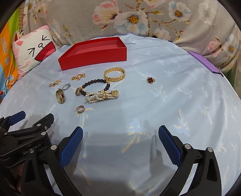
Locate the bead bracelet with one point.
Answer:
[96,86]

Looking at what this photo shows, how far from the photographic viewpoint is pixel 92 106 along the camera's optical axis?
168 mm

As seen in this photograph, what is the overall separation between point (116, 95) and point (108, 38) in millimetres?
384

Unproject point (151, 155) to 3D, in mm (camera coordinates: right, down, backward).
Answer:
(42, 73, -107)

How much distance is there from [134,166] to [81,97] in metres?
0.164

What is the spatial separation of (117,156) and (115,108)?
0.084m

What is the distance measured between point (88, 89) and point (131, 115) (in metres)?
0.116

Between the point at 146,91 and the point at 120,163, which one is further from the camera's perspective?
the point at 146,91

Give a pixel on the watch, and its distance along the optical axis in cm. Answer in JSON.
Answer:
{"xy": [59, 95], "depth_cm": 17.2}

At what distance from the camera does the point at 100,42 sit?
1.332 ft

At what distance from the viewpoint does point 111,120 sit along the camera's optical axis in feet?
0.487

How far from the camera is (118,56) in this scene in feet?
0.928

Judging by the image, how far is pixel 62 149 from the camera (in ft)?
0.202

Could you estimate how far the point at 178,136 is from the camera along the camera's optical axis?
0.398 feet

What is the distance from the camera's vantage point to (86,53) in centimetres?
25.5

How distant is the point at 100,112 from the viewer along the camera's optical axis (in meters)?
0.160

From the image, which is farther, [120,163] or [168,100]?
[168,100]

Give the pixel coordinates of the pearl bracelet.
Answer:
[102,95]

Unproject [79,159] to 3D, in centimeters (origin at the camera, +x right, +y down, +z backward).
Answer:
(-5.8, 8.1, -10.3)

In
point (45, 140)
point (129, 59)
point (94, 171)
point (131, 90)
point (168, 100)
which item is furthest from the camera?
point (129, 59)
